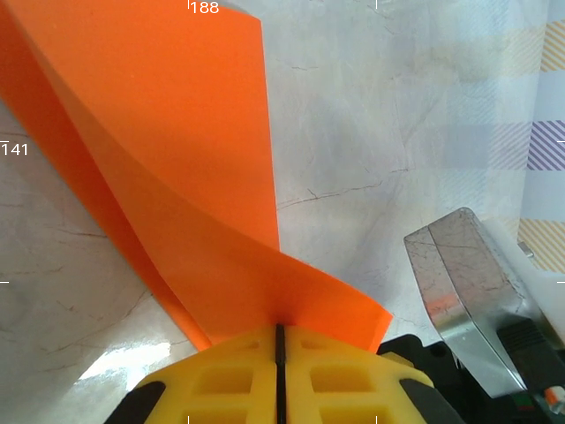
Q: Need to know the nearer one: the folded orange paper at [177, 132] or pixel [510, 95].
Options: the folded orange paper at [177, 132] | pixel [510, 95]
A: the folded orange paper at [177, 132]
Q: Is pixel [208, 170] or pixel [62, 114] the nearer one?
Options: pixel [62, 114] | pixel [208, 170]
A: pixel [62, 114]
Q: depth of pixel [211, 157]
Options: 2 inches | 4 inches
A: 4 inches
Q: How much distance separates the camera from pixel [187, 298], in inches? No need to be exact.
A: 4 inches
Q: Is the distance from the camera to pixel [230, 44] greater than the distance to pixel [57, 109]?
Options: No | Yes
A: Yes
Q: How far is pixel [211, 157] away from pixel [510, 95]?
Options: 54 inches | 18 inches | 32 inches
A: 18 inches
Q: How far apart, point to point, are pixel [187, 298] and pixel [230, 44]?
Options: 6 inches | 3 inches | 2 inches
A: 3 inches
